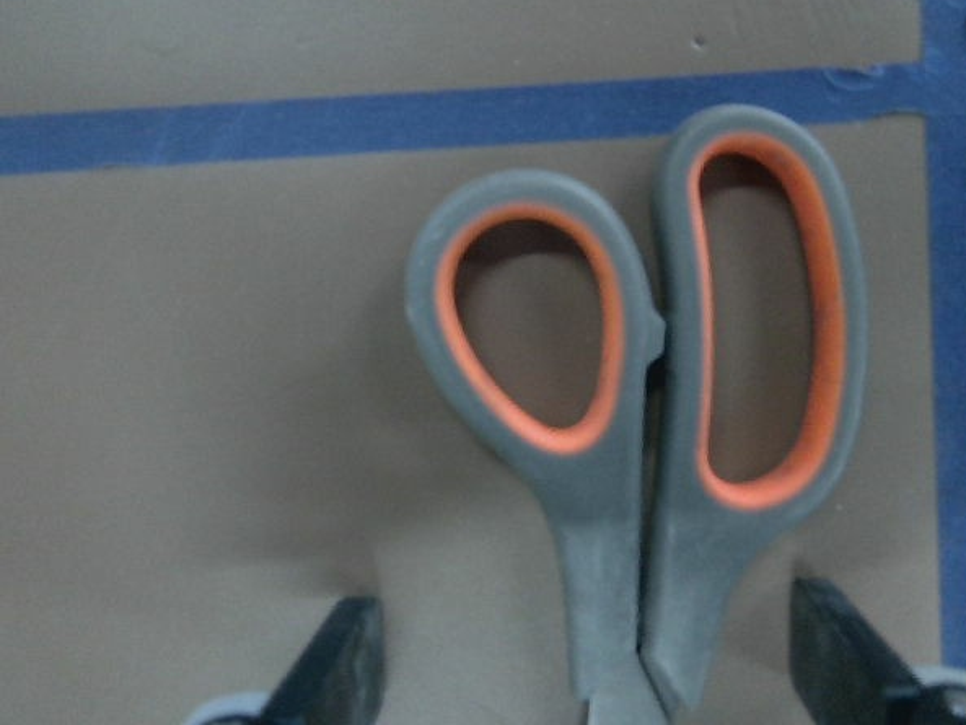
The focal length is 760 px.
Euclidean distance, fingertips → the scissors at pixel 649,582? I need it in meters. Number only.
0.031
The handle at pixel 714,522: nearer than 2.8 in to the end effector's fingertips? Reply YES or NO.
YES
